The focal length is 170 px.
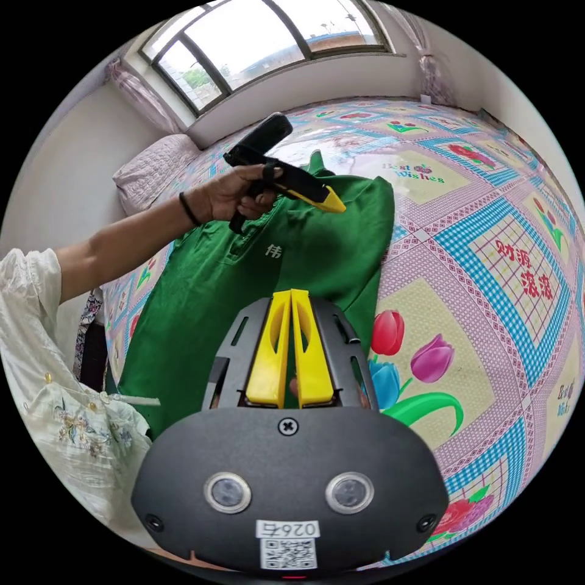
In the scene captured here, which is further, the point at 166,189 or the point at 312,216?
the point at 166,189

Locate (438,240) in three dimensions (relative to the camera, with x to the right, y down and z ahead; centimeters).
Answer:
(19.9, -7.7, 17.4)

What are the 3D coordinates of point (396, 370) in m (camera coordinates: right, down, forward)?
(0.105, 0.074, 0.144)

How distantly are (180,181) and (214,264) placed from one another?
54.76 inches

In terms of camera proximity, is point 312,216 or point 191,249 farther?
point 191,249

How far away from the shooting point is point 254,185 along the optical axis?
19.5 centimetres

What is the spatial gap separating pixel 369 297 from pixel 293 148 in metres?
0.570

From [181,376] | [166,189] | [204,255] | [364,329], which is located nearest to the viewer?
[364,329]

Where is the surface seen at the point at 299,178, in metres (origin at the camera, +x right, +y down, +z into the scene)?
(0.008, -0.134, 0.167)

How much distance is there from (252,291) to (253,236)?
0.362ft

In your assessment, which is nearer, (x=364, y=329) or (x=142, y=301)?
(x=364, y=329)

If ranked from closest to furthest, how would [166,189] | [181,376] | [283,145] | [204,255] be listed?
1. [181,376]
2. [204,255]
3. [283,145]
4. [166,189]

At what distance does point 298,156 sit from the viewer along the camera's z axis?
1.328ft

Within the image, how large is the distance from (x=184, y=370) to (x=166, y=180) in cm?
205.0

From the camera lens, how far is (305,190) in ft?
0.565

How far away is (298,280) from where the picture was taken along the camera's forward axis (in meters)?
0.220

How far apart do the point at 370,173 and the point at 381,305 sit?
0.278m

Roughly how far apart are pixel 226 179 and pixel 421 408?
347mm

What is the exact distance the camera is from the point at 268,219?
11.78 inches

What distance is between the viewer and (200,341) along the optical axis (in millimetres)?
257

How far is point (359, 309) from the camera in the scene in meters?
0.174

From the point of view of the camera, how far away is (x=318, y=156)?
293mm

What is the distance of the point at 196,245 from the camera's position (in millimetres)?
390
